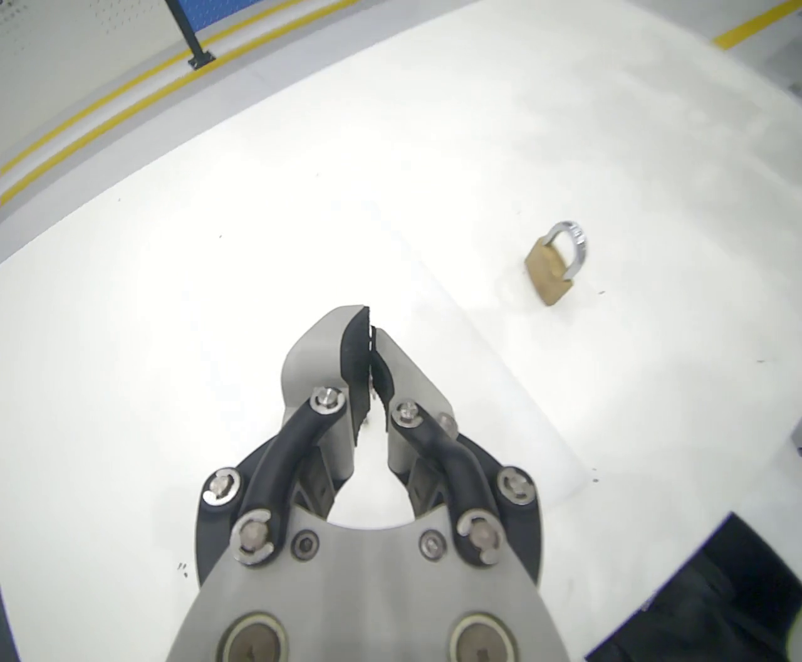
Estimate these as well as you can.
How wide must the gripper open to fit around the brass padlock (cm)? 3.9
